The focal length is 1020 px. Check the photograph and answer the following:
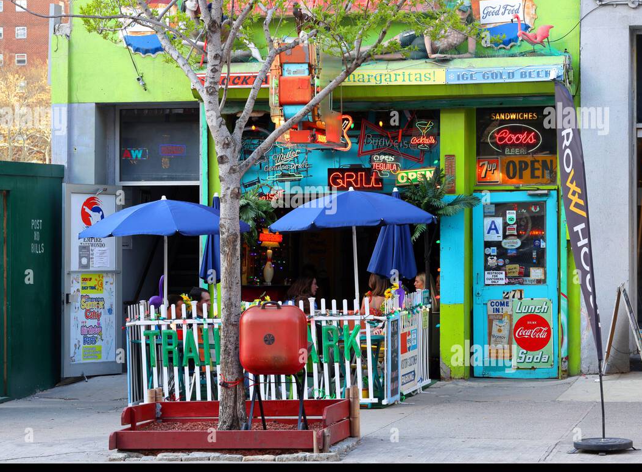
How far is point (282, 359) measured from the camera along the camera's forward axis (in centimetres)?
873

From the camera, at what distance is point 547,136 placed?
46.6ft

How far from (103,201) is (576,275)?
6.99m

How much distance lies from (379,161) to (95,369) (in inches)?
205

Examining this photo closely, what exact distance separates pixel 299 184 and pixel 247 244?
1.16 metres

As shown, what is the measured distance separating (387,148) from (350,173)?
0.63 m

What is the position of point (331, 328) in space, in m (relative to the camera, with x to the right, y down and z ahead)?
(0.12, 1.08, 11.94)

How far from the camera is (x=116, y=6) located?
11.3 m

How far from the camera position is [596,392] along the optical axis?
1255 cm

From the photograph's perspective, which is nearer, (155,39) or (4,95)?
(155,39)

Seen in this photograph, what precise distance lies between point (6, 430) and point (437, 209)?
629cm

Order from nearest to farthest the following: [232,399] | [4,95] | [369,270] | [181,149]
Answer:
1. [232,399]
2. [369,270]
3. [181,149]
4. [4,95]

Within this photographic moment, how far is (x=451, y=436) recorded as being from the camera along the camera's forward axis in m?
9.81

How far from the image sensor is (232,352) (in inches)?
374

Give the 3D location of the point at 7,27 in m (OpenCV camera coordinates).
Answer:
(-23.61, -15.71, 76.16)

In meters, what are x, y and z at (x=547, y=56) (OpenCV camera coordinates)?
(3.00, -2.38, 13.56)

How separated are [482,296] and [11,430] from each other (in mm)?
6612

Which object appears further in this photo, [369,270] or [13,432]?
[369,270]

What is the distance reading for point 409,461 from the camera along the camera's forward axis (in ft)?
27.7

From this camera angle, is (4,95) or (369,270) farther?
(4,95)

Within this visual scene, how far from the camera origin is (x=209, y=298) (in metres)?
14.1

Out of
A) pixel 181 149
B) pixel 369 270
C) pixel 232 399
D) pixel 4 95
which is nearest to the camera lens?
pixel 232 399

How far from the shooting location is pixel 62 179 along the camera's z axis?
15157 mm
